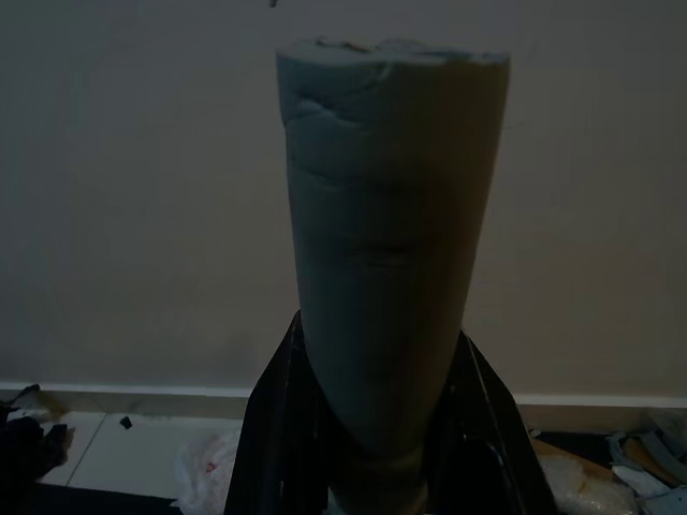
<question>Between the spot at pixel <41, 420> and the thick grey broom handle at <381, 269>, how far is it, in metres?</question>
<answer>Best guess: 1.017 metres.</answer>
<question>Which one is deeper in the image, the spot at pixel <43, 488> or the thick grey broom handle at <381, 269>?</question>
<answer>the spot at pixel <43, 488></answer>
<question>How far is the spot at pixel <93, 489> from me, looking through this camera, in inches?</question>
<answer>About 28.8 inches from the camera.</answer>
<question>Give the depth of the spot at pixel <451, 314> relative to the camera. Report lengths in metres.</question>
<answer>Roughly 0.062 metres from the viewpoint.</answer>
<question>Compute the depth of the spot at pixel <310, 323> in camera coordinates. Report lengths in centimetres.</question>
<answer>About 6.4 centimetres.</answer>
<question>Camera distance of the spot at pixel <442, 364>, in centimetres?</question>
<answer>I'd say 6.6 centimetres.</answer>
